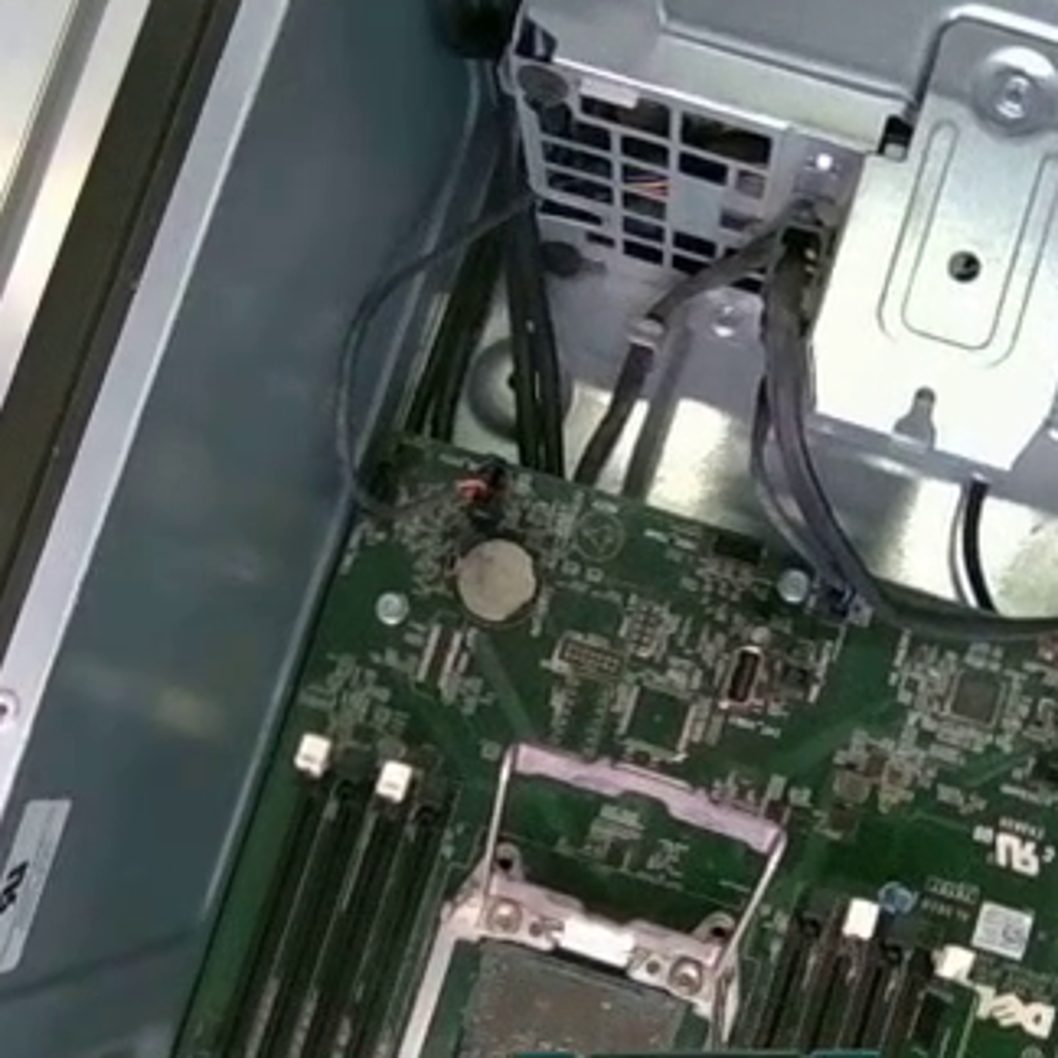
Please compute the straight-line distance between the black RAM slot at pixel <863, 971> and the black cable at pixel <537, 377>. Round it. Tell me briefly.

Approximately 17 centimeters.

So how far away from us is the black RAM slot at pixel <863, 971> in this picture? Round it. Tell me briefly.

31 centimeters, roughly.

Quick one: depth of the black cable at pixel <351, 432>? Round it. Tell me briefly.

The depth is 31 centimeters.

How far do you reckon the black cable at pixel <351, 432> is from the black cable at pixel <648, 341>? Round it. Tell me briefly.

Looks like 9 centimeters.

